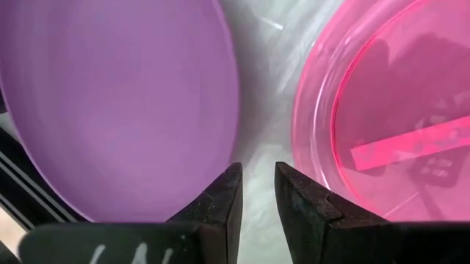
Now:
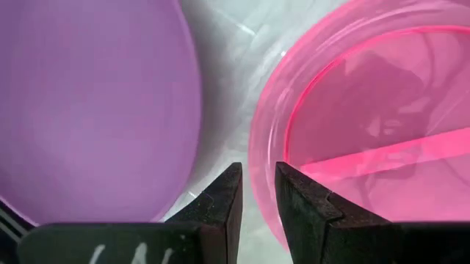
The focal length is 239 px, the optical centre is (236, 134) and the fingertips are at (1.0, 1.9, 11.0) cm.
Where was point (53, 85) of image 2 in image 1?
[95, 86]
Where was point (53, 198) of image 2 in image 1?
[102, 195]
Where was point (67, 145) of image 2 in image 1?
[111, 144]
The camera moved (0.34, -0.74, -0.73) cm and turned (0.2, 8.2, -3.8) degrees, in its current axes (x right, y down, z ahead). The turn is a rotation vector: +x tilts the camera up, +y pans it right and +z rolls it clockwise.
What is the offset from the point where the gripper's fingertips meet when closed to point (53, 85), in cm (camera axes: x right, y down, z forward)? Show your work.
Match in image 1: (95, 86)
Lens distortion: small
With the camera's turn undone = (95, 86) rotated by (-0.2, -8.2, 3.8) degrees = (48, 71)
Parallax in y = 71 - 85 = -14 px
Pixels from centre = 71 - 134 = -63 px
Depth = (focal length * move down - pixels from centre * move ahead) / parallax = (239 * (-0.74) - (-63) * (-0.73)) / (-14) = (-176.86 - 45.99) / (-14) = -222.85 / (-14) = 15.9 cm
Right of the camera: about -12.4 cm
Down from the camera: about -3.3 cm
From the fingertips = (right, down, depth) - fingertips = (-12.4, -3.3, 15.9) - (1.0, 1.9, 11.0) = (-13.4, -5.2, 4.9) cm
Is that point where the fingertips would close? no
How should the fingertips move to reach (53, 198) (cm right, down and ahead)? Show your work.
Match in image 1: (102, 195)
Lens distortion: small
With the camera's turn undone = (102, 195) rotated by (-0.2, -8.2, 3.8) degrees = (48, 191)
Parallax in y = 191 - 198 = -7 px, too small to triangulate
Depth: about 17.0 cm
Right of the camera: about -13.3 cm
Down from the camera: about 4.6 cm
From the fingertips = (right, down, depth) - fingertips = (-13.3, 4.6, 17.0) - (1.0, 1.9, 11.0) = (-14.3, 2.7, 6.0) cm
Is that point where the fingertips would close? no
